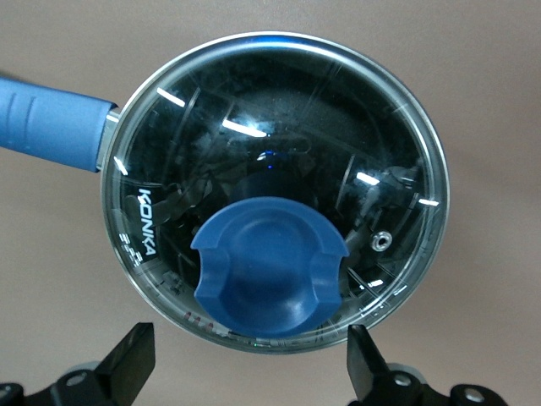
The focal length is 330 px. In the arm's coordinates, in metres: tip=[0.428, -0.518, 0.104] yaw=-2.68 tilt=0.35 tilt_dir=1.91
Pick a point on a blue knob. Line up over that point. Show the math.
Blue knob: pixel (271, 253)
Spot straight below the gripper: (265, 227)
Error right in the picture: about 0.012 m
Error up in the picture: about 0.057 m, after correcting for the viewing angle (in raw pixels, the point is below the landing spot)
Picture right, in the arm's axes = (cos(yaw), sin(yaw)) = (cos(-2.68), sin(-2.68)) = (-0.895, -0.445)
Picture up, in the arm's axes = (-sin(yaw), cos(yaw)) = (0.445, -0.895)
Move = error right * picture right + error up * picture up = 0.012 * (-0.895, -0.445) + 0.057 * (0.445, -0.895) = (0.015, -0.056) m
Goal = tip + move = (0.428, -0.518) + (0.015, -0.056) = (0.443, -0.574) m
Distance to move = sqrt(0.015^2 + (-0.056)^2) = 0.058 m
Lined up to begin with (within 0.02 m)? 0.058 >= 0.02, so no
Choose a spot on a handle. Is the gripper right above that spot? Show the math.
Handle: pixel (51, 124)
Spot straight below the gripper: (265, 227)
Error right in the picture: about -0.095 m
Error up in the picture: about 0.098 m
Picture right, in the arm's axes = (cos(yaw), sin(yaw)) = (cos(-2.68), sin(-2.68)) = (-0.895, -0.445)
Picture up, in the arm's axes = (-sin(yaw), cos(yaw)) = (0.445, -0.895)
Move = error right * picture right + error up * picture up = -0.095 * (-0.895, -0.445) + 0.098 * (0.445, -0.895) = (0.129, -0.045) m
Goal = tip + move = (0.428, -0.518) + (0.129, -0.045) = (0.557, -0.563) m
Distance to move = sqrt(0.129^2 + (-0.045)^2) = 0.137 m
Lined up (within 0.02 m)? 0.137 >= 0.02, so no
